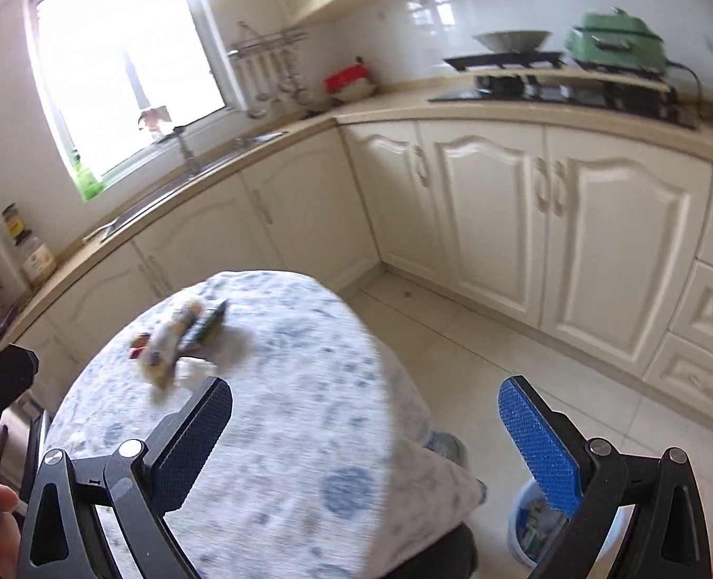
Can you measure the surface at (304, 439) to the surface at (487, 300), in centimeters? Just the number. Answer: 92.7
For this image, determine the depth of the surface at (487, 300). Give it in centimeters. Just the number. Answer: 101.5
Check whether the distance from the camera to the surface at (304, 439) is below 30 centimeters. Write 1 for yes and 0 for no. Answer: 1
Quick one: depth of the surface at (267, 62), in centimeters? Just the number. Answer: 124.5
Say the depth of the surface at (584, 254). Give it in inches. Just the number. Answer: 24.6
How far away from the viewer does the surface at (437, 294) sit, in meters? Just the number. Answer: 1.258
